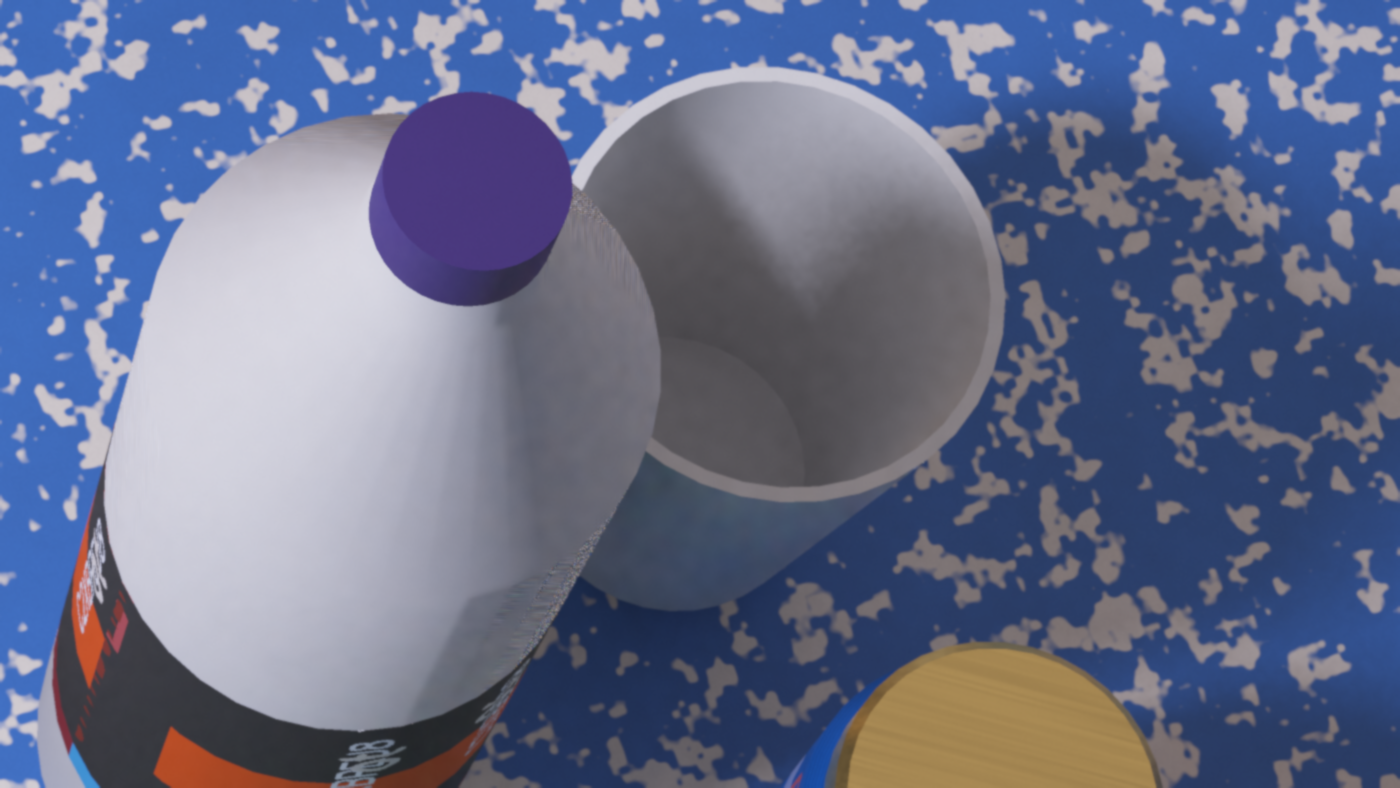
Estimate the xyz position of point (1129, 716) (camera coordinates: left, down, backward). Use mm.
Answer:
(-82, 61, -1015)

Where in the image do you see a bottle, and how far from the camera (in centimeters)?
[352,461], 86.8 centimeters

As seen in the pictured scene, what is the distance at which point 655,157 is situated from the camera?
1.079 metres

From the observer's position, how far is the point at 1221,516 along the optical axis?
3.861ft

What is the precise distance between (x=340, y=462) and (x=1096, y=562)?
33.3cm

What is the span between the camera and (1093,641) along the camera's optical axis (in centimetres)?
116.1

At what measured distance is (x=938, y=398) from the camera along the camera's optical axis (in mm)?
1073

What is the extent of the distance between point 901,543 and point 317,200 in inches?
12.56

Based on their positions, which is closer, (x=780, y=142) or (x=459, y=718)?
(x=459, y=718)

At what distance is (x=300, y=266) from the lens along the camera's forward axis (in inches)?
33.90

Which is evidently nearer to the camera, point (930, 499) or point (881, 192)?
point (881, 192)

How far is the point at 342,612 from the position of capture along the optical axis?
89.6 centimetres

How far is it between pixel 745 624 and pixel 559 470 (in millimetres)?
269

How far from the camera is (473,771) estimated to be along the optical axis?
112.3 centimetres

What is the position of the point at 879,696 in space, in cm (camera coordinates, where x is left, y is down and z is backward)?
(-3.4, 5.7, -100.5)

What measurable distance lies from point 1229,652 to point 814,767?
0.578 ft

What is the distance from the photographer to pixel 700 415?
1156 mm

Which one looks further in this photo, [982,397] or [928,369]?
[982,397]
